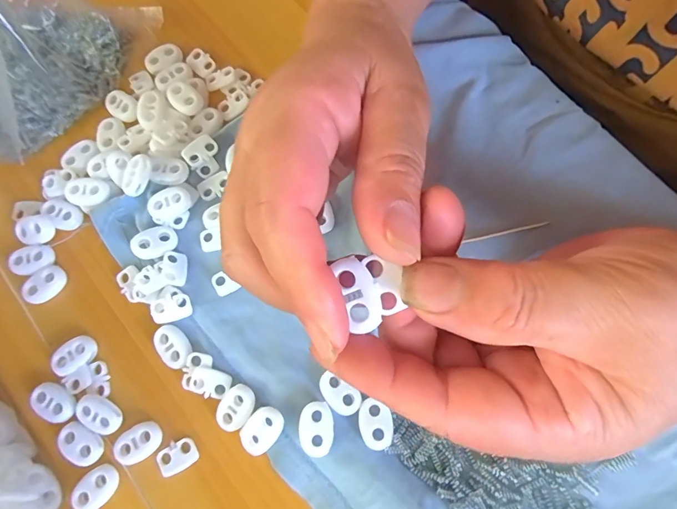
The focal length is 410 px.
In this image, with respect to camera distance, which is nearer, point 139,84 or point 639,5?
point 639,5

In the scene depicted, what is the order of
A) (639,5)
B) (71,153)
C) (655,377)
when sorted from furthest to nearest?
(71,153) → (639,5) → (655,377)

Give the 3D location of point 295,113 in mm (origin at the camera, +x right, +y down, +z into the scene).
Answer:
(-12, -39, 116)

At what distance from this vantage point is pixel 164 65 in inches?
9.51

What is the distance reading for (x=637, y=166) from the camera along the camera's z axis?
0.220m

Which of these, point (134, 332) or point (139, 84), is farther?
point (139, 84)

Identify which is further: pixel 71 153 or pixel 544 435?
pixel 71 153

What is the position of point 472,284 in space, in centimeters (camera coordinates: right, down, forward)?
(3.7, 0.8, 11.4)

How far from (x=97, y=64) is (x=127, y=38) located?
0.025m

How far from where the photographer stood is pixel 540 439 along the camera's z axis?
111mm

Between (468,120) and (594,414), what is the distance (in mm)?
166

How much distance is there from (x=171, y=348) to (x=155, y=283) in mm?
34

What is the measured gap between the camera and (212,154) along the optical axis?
0.736 ft

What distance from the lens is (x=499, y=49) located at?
0.781 ft

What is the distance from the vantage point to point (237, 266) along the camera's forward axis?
12.2cm

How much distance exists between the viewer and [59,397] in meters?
0.199

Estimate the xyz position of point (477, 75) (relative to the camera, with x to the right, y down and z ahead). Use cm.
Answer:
(7.8, -10.1, 23.4)

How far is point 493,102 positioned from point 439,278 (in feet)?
0.526

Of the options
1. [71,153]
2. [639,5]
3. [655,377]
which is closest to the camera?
[655,377]

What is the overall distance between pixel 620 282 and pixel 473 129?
14.1 centimetres

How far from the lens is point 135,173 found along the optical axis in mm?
213

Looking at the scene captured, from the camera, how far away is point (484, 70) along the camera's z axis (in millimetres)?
237

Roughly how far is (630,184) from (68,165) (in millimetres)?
303
